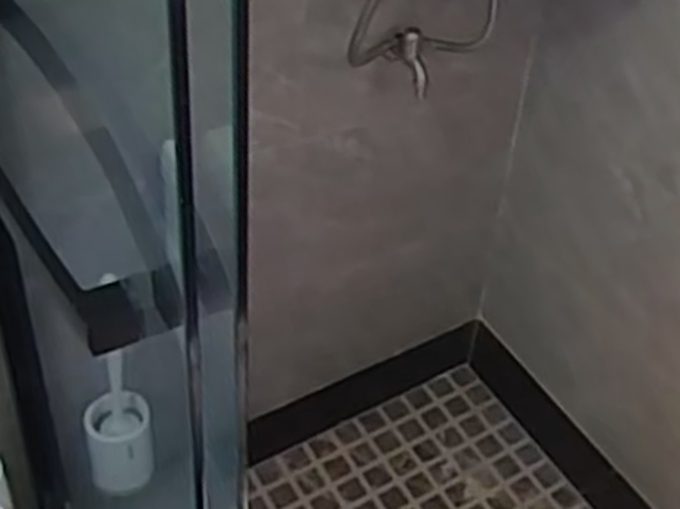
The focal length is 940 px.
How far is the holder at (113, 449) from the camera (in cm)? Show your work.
Endpoints: (111, 393), (127, 495)
True span: about 16.0 cm
Span in the image = sqrt((127 - 111)^2 + (495 - 393)^2) = 103 px
Distance from the camera = focal length * true span / span in the image = 940 * 16.0 / 103 = 146.0 cm
